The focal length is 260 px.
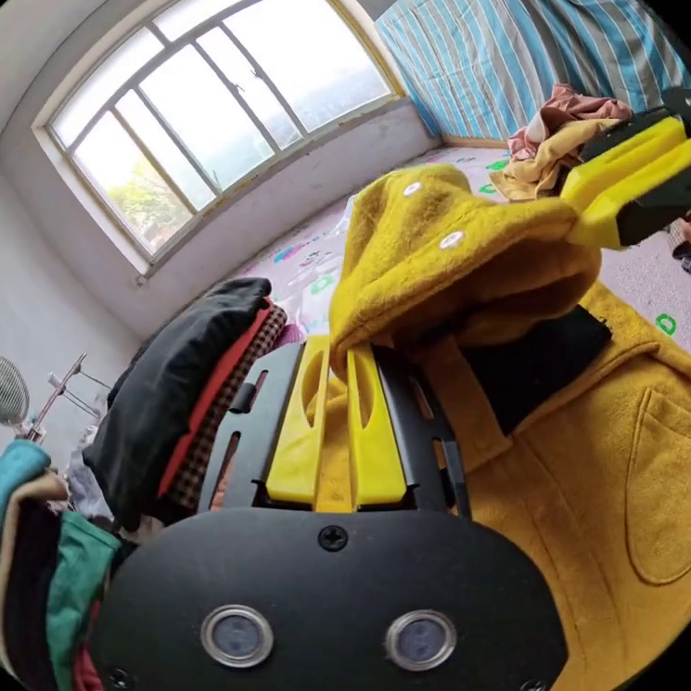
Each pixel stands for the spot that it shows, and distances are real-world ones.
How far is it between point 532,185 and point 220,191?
197.2 centimetres

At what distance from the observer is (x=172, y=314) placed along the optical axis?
1954mm

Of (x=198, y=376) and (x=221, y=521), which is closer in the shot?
(x=221, y=521)

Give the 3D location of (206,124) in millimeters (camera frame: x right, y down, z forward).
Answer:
(-976, -1602, 1298)

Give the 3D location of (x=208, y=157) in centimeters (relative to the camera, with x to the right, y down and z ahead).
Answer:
(-99.2, -139.7, 145.4)

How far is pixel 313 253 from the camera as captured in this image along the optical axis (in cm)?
110.8

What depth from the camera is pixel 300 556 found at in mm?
43

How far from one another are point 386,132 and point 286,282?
4.546ft

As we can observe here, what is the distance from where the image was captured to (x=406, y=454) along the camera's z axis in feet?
0.239

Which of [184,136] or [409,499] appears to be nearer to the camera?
[409,499]

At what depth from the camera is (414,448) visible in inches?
2.94

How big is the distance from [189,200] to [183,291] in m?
0.743

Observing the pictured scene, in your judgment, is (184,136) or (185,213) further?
(185,213)

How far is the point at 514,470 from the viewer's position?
0.741 feet

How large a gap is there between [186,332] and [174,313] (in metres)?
1.868

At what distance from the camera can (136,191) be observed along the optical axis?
143.4 cm

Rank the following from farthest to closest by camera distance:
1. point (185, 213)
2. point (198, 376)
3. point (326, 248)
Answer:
point (185, 213)
point (326, 248)
point (198, 376)

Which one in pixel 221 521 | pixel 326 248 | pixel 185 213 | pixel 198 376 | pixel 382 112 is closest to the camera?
pixel 221 521

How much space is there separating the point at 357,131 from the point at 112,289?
2353 mm

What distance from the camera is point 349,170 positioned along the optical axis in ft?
5.157

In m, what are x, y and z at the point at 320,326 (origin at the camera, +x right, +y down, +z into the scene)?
(-0.063, -0.047, 0.653)

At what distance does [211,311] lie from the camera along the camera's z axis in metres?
0.533
